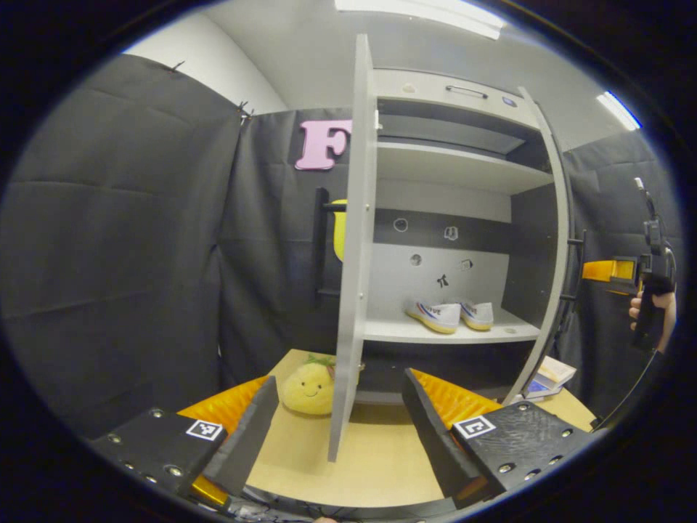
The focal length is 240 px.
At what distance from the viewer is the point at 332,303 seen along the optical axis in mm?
1050

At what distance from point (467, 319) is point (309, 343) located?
80.1cm

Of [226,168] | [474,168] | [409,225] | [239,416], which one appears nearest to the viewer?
[239,416]

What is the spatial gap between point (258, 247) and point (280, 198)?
28.8 cm

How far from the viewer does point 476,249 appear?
639 mm

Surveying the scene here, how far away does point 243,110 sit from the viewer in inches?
40.75

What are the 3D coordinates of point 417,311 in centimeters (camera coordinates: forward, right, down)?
(58.2, 18.3, 15.1)

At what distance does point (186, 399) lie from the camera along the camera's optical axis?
0.71 meters

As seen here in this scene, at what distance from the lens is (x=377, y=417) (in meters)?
0.56

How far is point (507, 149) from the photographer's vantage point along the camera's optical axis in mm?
577

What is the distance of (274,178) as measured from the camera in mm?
1049

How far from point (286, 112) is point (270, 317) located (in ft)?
4.29

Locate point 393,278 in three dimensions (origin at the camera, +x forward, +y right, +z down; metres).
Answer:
(0.655, 0.131, 0.055)

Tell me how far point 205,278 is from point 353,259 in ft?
3.24

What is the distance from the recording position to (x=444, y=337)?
0.47 meters

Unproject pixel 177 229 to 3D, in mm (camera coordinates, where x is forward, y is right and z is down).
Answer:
(762, -705, -153)

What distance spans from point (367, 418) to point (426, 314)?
419 mm

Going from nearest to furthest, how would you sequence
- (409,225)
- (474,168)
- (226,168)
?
(474,168) < (409,225) < (226,168)

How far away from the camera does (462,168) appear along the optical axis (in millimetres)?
478

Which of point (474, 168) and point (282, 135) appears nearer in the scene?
point (474, 168)

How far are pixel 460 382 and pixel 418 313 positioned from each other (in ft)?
0.98

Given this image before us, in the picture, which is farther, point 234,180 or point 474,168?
point 234,180

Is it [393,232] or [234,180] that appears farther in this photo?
[234,180]
